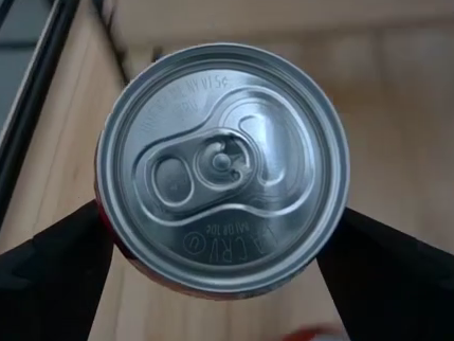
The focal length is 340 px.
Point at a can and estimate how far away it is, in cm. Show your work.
Pixel: (224, 166)
Opposite edges: (169, 285), (276, 57)
Apparent size = √((276 - 169)² + (285 - 57)²) = 252 px
Physical size ≈ 6.3 cm
Depth = focal length × physical size / apparent size = 340 × 6.3 / 252 = 8.5 cm
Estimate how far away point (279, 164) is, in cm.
8.3
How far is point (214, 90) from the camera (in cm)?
8.8
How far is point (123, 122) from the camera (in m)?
0.085
